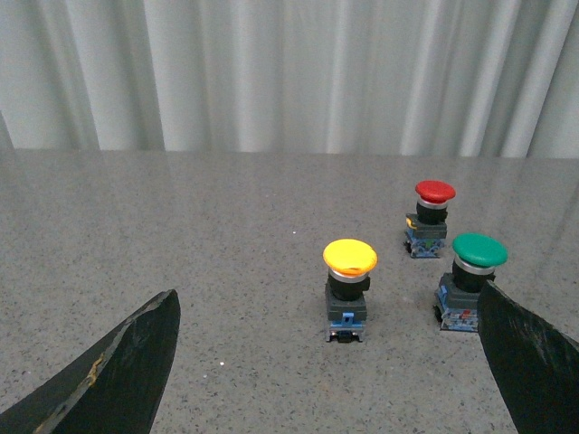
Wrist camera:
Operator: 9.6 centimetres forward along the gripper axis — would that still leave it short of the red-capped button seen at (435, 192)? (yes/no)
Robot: Yes
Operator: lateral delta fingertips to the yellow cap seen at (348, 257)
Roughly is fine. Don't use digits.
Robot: Right three centimetres
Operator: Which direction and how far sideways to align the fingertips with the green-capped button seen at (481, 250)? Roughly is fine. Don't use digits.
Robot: Right thirteen centimetres
